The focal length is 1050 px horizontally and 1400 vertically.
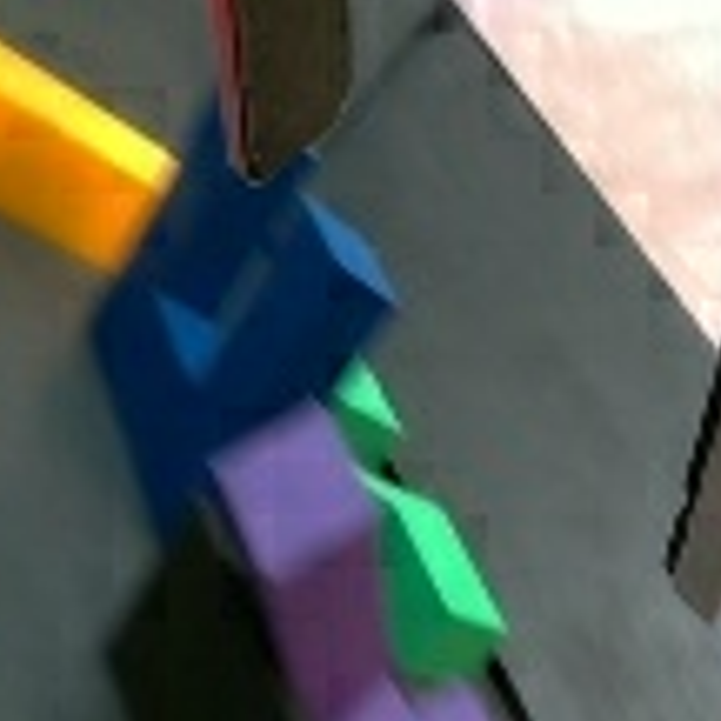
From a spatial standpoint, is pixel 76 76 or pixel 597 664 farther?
pixel 76 76

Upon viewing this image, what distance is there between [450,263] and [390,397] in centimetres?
8.4

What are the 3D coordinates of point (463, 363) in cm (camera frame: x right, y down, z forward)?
(5.9, 0.2, 59.0)

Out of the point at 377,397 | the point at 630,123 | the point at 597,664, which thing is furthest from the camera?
the point at 630,123

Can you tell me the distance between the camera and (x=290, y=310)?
13.64 inches

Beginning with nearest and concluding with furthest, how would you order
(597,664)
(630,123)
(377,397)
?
(597,664), (377,397), (630,123)

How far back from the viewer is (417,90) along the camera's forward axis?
71.6 cm

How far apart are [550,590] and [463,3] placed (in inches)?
16.87

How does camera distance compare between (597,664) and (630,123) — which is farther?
(630,123)

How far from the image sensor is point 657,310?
606 mm

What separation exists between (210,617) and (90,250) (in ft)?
0.702

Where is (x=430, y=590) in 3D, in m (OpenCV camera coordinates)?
(0.030, 0.072, 0.432)

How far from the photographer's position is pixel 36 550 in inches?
12.44

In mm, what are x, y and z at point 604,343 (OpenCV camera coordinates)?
(139, -7, 594)

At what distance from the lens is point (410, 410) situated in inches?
22.70

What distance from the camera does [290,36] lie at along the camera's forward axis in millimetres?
158

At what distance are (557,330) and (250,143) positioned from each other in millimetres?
456

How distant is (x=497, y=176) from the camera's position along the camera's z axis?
0.668 metres

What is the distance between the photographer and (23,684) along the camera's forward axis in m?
0.278

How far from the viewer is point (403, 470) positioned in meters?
0.557

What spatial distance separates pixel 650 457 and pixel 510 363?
0.088 m

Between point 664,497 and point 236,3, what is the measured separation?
0.434m
